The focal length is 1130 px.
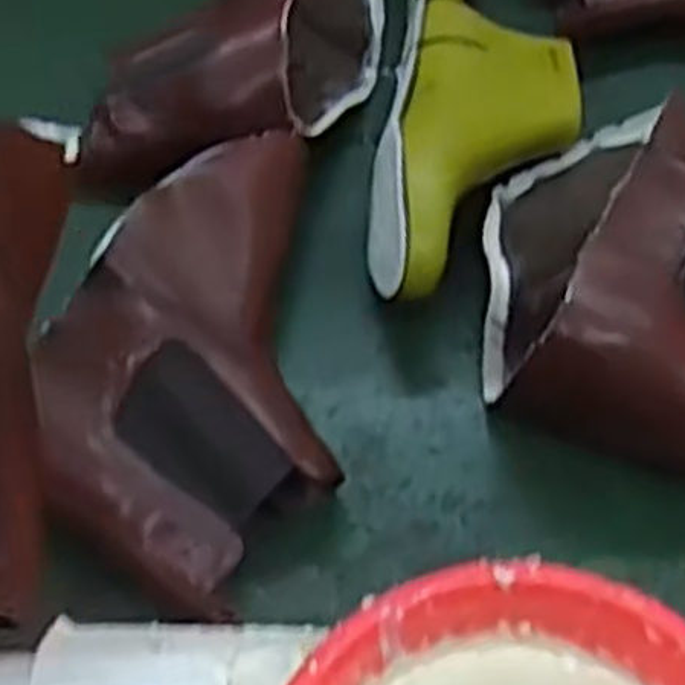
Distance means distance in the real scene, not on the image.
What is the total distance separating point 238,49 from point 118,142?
0.099 metres

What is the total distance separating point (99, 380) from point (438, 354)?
0.194 metres

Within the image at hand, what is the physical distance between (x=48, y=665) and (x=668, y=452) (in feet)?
1.036

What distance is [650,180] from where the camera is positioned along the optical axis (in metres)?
0.570

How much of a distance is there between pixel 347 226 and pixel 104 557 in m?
0.265

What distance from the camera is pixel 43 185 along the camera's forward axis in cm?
42.2

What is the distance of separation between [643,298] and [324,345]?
0.188 m

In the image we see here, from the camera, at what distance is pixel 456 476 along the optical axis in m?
0.586

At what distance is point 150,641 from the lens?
1.650ft

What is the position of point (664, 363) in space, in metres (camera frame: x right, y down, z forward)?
(0.155, 0.010, 0.542)

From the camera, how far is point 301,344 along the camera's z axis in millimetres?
656

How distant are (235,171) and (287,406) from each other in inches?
5.63

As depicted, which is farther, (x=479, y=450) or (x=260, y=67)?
(x=260, y=67)

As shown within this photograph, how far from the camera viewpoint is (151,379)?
55.9 centimetres

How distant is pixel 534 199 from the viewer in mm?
688

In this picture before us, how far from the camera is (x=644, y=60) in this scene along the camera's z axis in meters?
0.766

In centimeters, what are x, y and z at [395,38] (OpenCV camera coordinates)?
(3.8, -21.3, 79.5)

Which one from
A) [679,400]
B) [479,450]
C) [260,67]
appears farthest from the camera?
[260,67]

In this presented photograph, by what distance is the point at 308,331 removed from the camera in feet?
2.167

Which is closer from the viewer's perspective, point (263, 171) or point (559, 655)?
point (559, 655)

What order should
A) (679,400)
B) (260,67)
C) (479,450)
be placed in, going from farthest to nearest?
(260,67) → (479,450) → (679,400)

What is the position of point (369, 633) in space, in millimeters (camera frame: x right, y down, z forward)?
(10, 108, 420)
